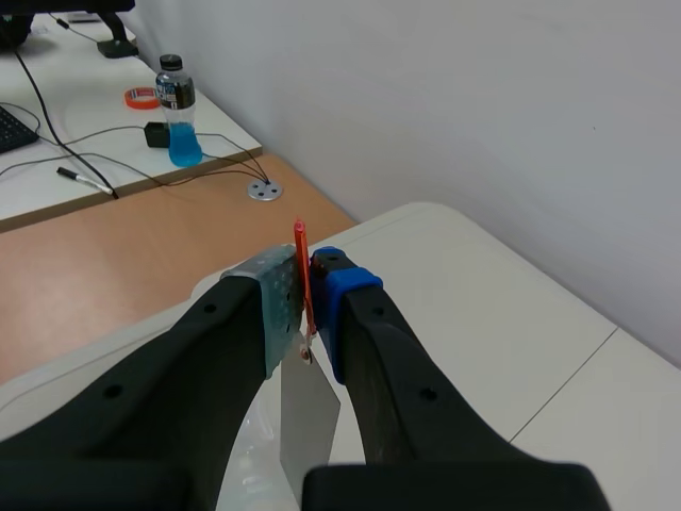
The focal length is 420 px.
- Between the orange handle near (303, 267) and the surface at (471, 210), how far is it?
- Measured point to point, the surface at (471, 210) and the orange handle near (303, 267) are 54.7 centimetres apart.
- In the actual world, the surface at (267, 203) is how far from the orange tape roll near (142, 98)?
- Straight-line distance, the surface at (267, 203) to the orange tape roll near (142, 98): 52.5 centimetres.
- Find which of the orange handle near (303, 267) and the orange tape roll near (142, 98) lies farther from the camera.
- Ranking the orange handle near (303, 267) and the orange tape roll near (142, 98) by depth, the farther comes out as the orange tape roll.
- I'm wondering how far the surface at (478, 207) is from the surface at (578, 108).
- distance from the surface at (578, 108) to the surface at (478, 207) is roughly 19.6 centimetres
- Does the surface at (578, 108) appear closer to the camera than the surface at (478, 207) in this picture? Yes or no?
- Yes
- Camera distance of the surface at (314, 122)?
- Seen from the camera, the surface at (314, 122) lies at a depth of 83.7 centimetres.
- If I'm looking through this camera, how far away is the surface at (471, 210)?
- The distance between the lens and the surface at (471, 210) is 62.8 centimetres.
